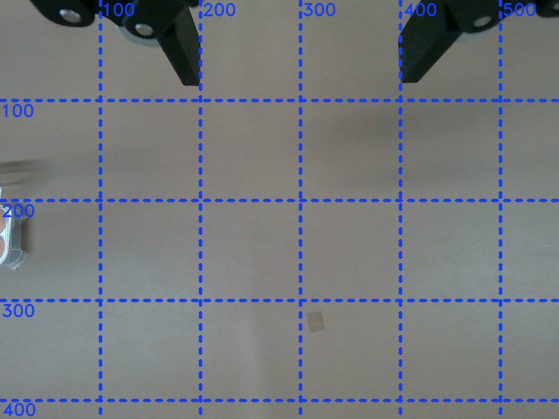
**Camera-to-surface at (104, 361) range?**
53.1 centimeters.

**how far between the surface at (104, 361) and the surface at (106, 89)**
46.1 centimeters.

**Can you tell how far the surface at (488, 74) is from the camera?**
58.8 centimeters.

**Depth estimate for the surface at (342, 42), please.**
60.3 centimeters.

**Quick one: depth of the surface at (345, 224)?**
55.5 centimeters.

